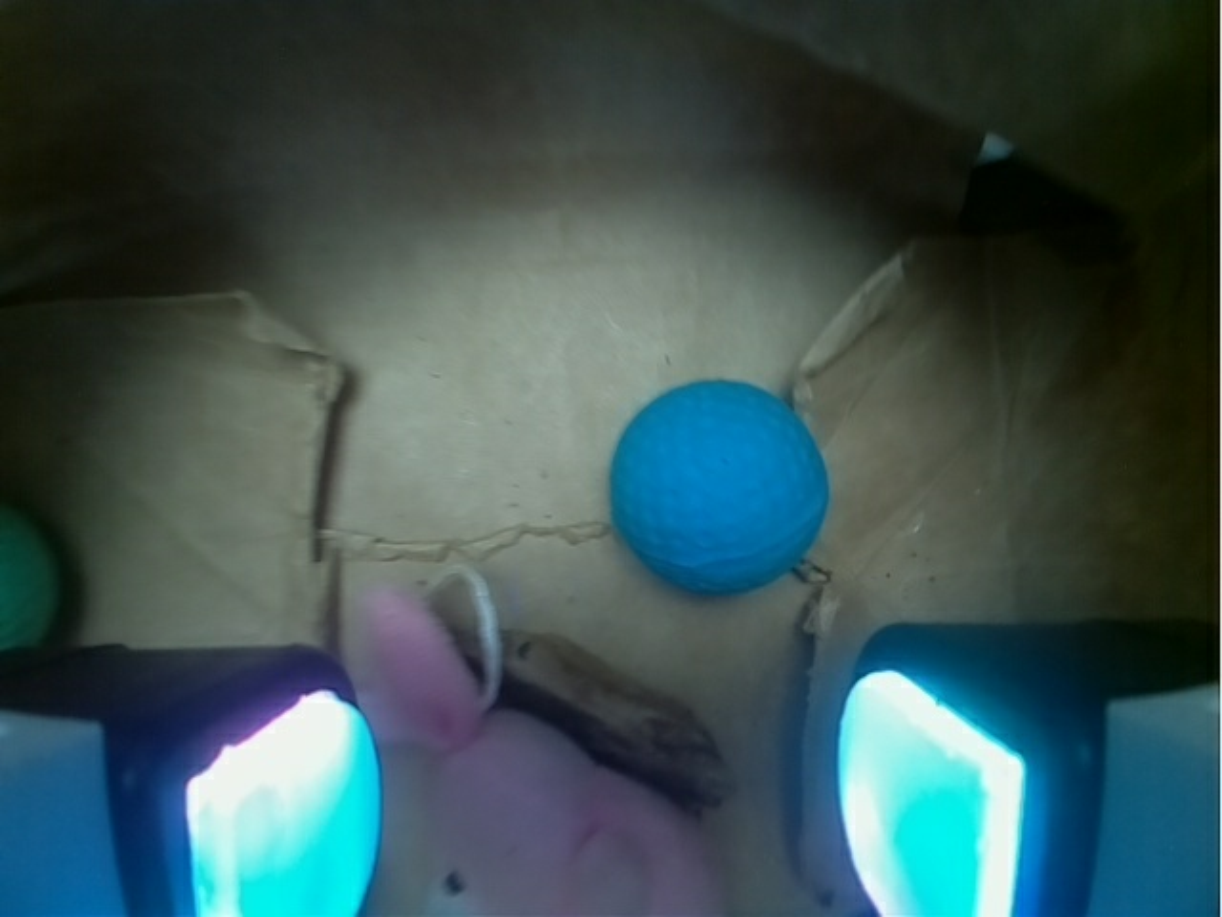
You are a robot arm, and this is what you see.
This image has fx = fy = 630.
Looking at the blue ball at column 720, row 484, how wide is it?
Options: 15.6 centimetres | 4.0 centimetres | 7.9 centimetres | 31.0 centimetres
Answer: 4.0 centimetres
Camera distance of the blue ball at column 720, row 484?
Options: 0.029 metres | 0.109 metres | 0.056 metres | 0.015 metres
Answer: 0.109 metres
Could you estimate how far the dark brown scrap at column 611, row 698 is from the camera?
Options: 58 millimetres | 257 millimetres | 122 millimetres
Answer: 122 millimetres
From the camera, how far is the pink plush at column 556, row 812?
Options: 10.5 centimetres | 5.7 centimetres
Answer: 10.5 centimetres
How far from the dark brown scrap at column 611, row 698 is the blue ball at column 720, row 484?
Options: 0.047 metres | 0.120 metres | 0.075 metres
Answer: 0.047 metres
